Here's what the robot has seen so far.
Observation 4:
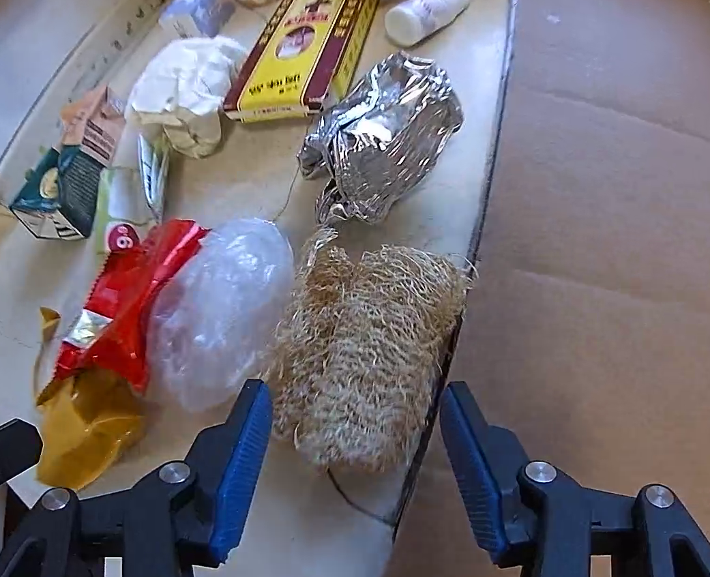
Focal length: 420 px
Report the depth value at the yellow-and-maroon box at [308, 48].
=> Close to 204 mm.
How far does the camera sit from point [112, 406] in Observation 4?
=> It's 164 mm away.
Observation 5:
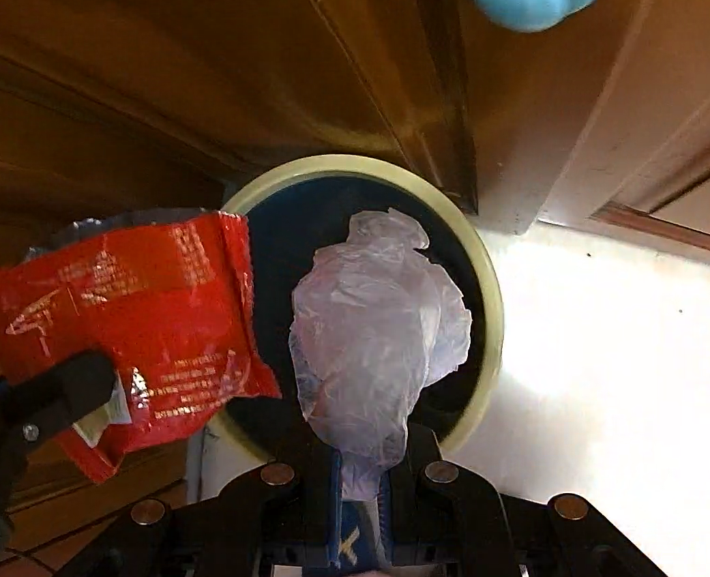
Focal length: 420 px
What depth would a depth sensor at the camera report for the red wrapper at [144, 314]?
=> The red wrapper at [144, 314] sits about 135 mm away.
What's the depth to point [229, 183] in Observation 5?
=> Roughly 526 mm from the viewpoint.
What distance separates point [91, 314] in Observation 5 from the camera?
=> Around 124 mm.
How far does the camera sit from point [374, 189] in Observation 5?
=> I'd say 311 mm.
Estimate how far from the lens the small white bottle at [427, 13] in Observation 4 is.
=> It's about 197 mm away.
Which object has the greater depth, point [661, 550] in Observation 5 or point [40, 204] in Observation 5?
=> It would be point [661, 550] in Observation 5.
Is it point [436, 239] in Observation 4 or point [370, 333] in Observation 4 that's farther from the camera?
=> Looks like point [436, 239] in Observation 4.
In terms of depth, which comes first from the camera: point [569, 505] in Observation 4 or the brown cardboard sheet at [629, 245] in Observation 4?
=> Pretty sure it's point [569, 505] in Observation 4.
